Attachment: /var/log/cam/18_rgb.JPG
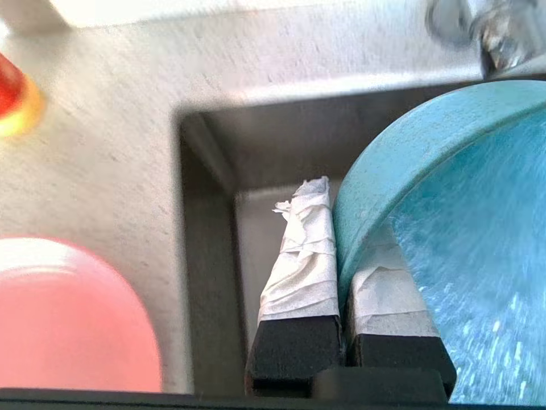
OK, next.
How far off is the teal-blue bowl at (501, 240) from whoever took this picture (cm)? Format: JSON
{"value_cm": 12.7}
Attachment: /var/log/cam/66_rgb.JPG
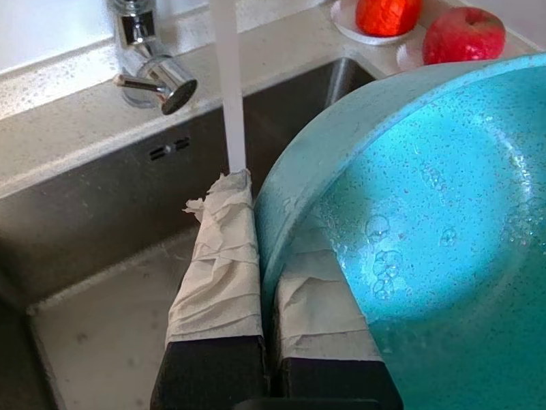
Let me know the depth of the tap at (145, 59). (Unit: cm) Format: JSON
{"value_cm": 39.7}
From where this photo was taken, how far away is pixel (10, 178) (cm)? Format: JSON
{"value_cm": 40.2}
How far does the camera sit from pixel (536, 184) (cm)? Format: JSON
{"value_cm": 14.5}
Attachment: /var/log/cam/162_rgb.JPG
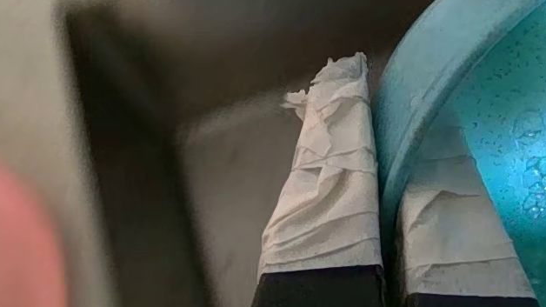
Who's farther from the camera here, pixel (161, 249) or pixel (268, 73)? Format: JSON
{"value": "pixel (268, 73)"}
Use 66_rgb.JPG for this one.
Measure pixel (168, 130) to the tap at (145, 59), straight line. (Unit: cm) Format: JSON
{"value_cm": 9.3}
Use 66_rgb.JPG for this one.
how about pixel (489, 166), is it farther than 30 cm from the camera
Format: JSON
{"value": false}
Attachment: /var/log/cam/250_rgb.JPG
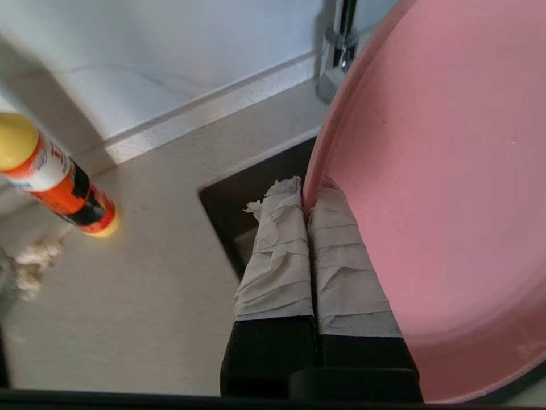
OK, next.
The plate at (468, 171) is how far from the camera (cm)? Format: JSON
{"value_cm": 17.2}
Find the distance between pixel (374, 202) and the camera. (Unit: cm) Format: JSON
{"value_cm": 15.9}
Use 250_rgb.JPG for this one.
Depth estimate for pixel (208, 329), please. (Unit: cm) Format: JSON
{"value_cm": 43.4}
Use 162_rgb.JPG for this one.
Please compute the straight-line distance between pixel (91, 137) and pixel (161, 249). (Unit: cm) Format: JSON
{"value_cm": 10.0}
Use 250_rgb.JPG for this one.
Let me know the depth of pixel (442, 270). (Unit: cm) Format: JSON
{"value_cm": 19.0}
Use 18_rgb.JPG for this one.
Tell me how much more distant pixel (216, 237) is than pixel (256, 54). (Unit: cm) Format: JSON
{"value_cm": 5.9}
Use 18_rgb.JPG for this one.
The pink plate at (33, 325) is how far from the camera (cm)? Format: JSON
{"value_cm": 26.2}
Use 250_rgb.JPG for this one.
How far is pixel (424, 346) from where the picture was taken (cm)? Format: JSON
{"value_cm": 18.8}
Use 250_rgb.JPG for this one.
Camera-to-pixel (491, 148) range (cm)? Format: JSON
{"value_cm": 17.1}
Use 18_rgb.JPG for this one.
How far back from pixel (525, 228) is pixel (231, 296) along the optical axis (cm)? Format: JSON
{"value_cm": 28.5}
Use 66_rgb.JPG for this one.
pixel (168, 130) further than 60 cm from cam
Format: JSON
{"value": false}
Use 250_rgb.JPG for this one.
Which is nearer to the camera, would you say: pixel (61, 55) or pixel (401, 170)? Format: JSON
{"value": "pixel (401, 170)"}
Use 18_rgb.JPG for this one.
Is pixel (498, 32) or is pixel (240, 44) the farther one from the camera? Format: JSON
{"value": "pixel (240, 44)"}
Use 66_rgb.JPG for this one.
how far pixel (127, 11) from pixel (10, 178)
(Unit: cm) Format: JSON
{"value_cm": 19.5}
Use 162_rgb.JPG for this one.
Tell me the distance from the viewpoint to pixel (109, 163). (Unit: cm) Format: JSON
{"value_cm": 37.1}
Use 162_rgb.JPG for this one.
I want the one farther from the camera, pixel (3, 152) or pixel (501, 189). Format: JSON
{"value": "pixel (3, 152)"}
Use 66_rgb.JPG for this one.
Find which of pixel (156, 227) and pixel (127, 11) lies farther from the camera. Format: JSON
{"value": "pixel (156, 227)"}
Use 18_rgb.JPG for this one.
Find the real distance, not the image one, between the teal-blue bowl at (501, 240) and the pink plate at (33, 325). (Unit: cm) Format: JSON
{"value_cm": 29.1}
